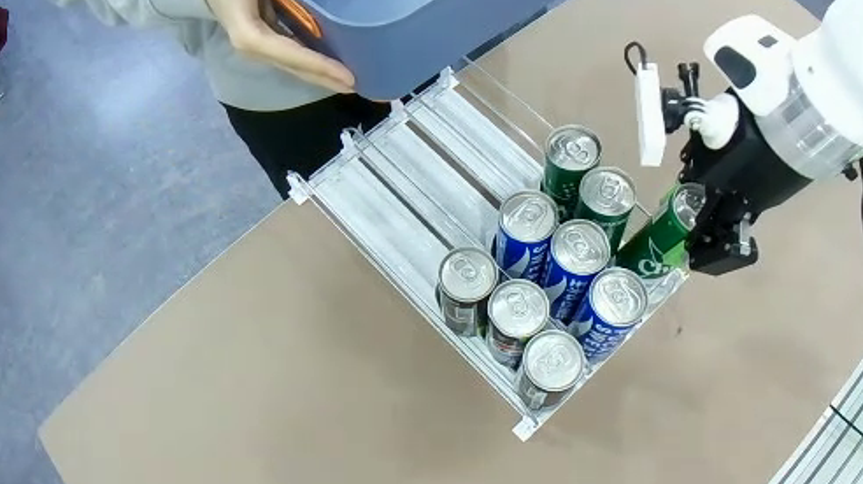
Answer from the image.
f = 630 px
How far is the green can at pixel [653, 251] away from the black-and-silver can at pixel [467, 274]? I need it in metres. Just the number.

0.170

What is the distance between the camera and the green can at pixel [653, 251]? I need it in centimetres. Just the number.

55.6

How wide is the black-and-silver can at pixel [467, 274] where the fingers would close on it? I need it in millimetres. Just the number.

45

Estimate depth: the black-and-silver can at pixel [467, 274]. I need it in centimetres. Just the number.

53.9

